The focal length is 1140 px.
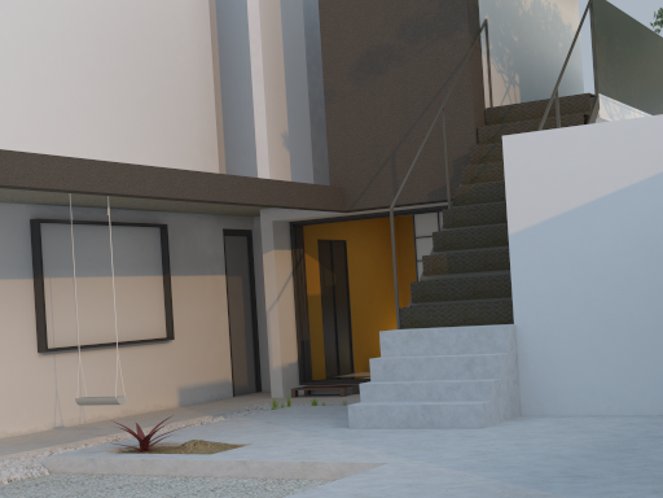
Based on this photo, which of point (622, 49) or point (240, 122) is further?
point (240, 122)

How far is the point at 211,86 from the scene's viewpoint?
13822mm

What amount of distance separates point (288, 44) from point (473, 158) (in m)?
3.50

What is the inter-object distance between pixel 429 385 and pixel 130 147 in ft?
16.8

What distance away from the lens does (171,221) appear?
510 inches

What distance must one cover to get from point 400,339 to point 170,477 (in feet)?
8.30

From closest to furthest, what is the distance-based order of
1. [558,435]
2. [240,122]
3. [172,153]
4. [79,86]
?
[558,435], [79,86], [172,153], [240,122]

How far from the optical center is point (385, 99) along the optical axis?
39.8ft

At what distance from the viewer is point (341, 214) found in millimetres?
12924

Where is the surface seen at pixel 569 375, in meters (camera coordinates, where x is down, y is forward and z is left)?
(0.99, 8.86, -1.86)

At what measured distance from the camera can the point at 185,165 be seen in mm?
13266

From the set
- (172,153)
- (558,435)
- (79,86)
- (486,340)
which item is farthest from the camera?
(172,153)

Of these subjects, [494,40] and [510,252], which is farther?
[494,40]

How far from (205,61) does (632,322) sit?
697cm

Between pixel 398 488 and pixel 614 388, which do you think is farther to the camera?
pixel 614 388

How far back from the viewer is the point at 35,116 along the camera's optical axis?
11286 mm

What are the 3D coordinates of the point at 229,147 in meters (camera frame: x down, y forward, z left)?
(-1.28, 14.55, 1.28)

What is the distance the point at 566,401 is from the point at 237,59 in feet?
24.0

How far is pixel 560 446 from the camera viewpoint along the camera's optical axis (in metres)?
7.15

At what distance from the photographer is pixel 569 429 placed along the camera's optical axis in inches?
314

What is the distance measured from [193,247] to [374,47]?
123 inches

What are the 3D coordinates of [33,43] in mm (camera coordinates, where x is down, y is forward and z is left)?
(-2004, 11344, 2916)

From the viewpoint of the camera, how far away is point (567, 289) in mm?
8867
